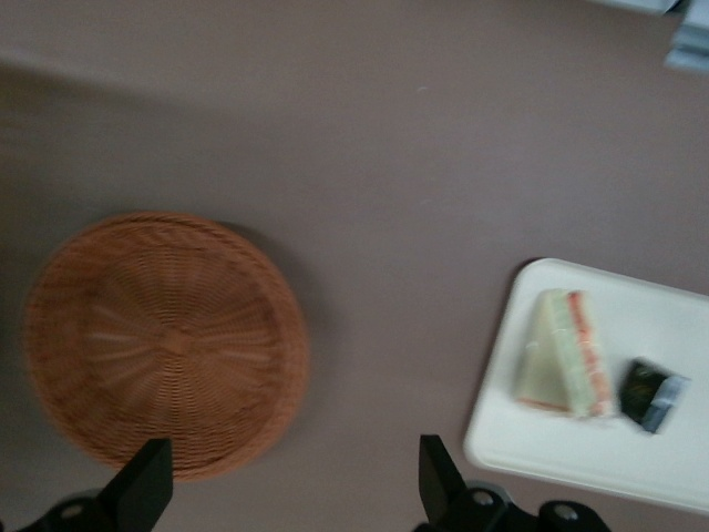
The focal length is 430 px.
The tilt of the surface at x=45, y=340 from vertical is 35 deg.
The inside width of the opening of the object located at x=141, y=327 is 0.272 m.
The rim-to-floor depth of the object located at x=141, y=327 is 0.045 m.
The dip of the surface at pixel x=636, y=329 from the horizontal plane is 0 deg.
